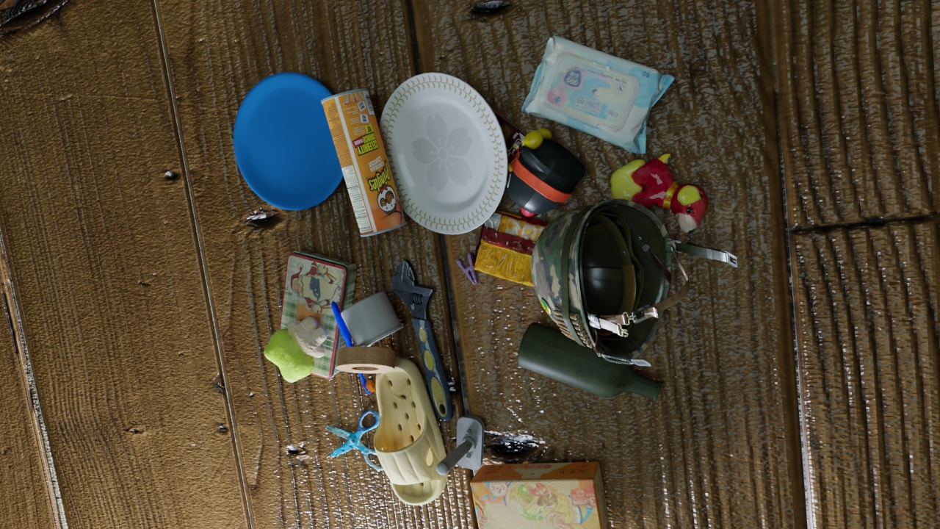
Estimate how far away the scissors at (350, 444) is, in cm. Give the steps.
Edge pixels: (373, 409), (373, 468)
Actual size across the view: about 10.4 cm
Size in the image = 468 - 409 = 59 px
Focal length: about 670 px
Distance from the camera = focal length * actual size / size in the image = 670 * 10.4 / 59 = 118.1 cm
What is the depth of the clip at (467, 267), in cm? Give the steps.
Edge pixels: (460, 258), (475, 285)
Actual size across the view: about 4.8 cm
Size in the image = sqrt((475 - 460)^2 + (285 - 258)^2) = 31 px
Distance from the camera = focal length * actual size / size in the image = 670 * 4.8 / 31 = 103.7 cm
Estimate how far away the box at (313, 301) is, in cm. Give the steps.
Edge pixels: (339, 260), (312, 375)
Actual size across the view: about 20.0 cm
Size in the image = sqrt((339 - 312)^2 + (375 - 260)^2) = 118 px
Distance from the camera = focal length * actual size / size in the image = 670 * 20.0 / 118 = 113.6 cm
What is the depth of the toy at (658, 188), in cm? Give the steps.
Edge pixels: (615, 170), (705, 214)
Actual size across the view: about 13.7 cm
Size in the image = sqrt((705 - 615)^2 + (214 - 170)^2) = 100 px
Distance from the camera = focal length * actual size / size in the image = 670 * 13.7 / 100 = 91.8 cm
